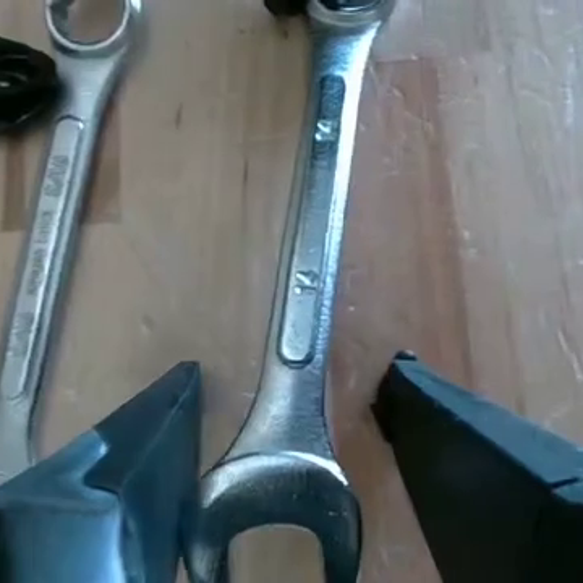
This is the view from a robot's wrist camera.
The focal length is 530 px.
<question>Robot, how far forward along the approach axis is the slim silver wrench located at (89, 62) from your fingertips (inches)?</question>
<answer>1.3</answer>
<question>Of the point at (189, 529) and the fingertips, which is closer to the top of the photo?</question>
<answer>the fingertips</answer>
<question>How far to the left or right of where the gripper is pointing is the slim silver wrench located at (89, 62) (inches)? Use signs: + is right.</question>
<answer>-1.8</answer>
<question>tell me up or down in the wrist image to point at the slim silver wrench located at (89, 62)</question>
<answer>up</answer>
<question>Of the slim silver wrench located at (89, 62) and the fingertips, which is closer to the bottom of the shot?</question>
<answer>the fingertips</answer>
